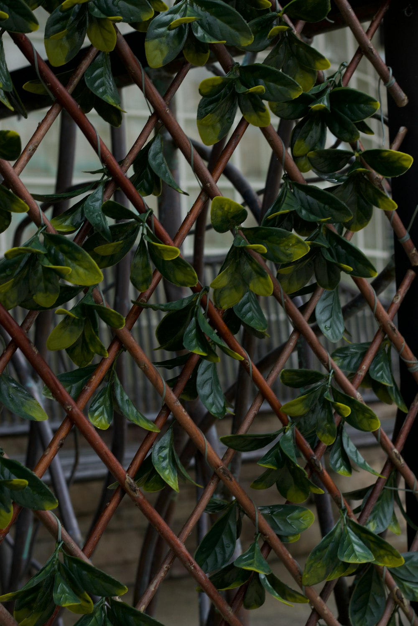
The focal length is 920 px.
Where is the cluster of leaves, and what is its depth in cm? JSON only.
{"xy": [253, 556], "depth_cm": 103.8}
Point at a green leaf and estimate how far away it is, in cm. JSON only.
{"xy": [218, 542], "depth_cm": 106.3}
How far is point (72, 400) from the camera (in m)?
0.992
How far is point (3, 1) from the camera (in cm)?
91.4
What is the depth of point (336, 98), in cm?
105.6
